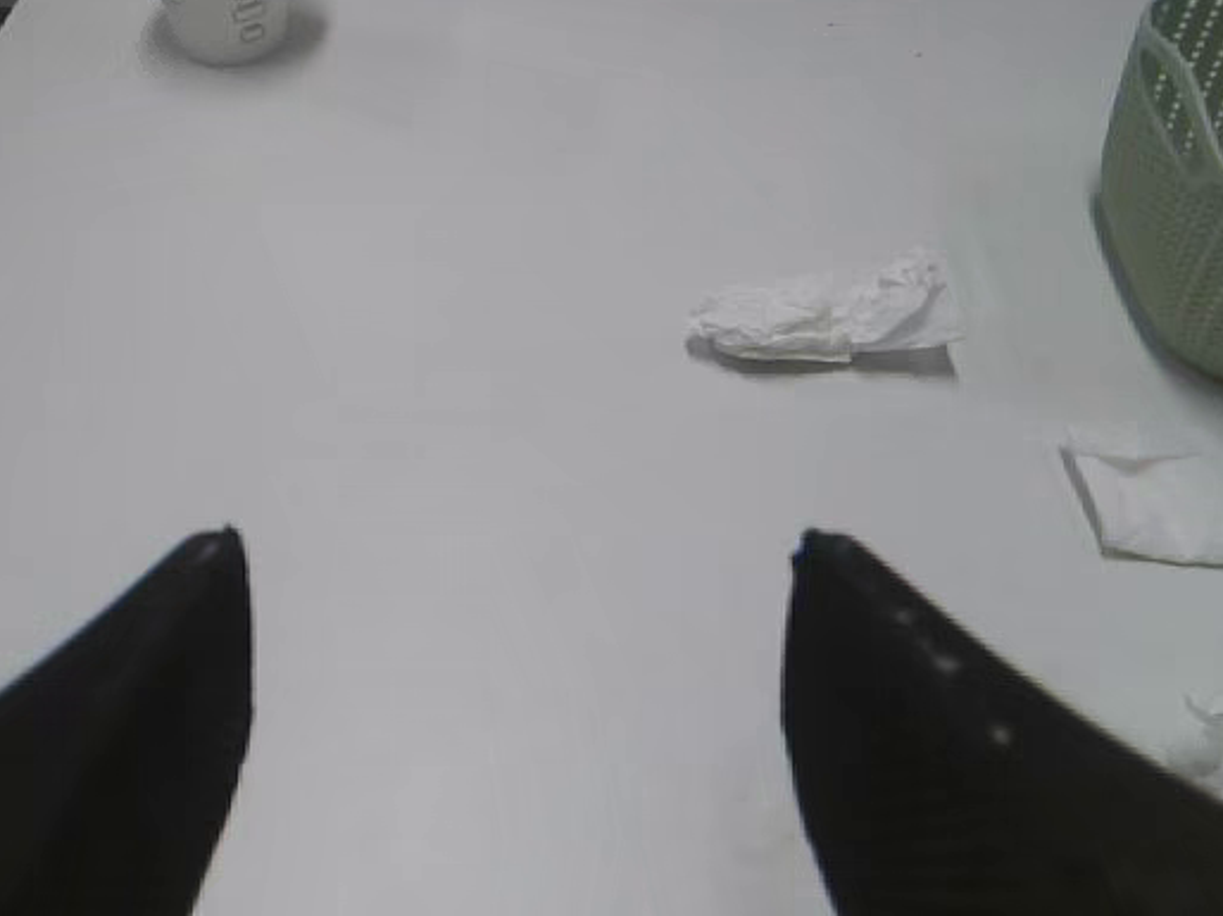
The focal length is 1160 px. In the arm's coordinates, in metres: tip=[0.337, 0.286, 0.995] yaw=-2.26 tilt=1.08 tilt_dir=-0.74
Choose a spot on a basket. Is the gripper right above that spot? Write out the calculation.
Basket: pixel (1174, 201)
Spot straight below the gripper: below the image
Gap right in the image: about 0.260 m
Gap up in the image: about 0.263 m
Image right, in the arm's axes = (cos(yaw), sin(yaw)) = (cos(-2.26), sin(-2.26)) = (-0.636, -0.772)
Image up, in the arm's axes = (-sin(yaw), cos(yaw)) = (0.772, -0.636)
Move = gap right * image right + gap up * image up = 0.260 * (-0.636, -0.772) + 0.263 * (0.772, -0.636) = (0.038, -0.368) m
Goal = tip + move = (0.337, 0.286) + (0.038, -0.368) = (0.375, -0.082) m
Distance to move = sqrt(0.038^2 + (-0.368)^2) = 0.370 m
Lined up (within 0.02 m)? 0.370 >= 0.02, so no
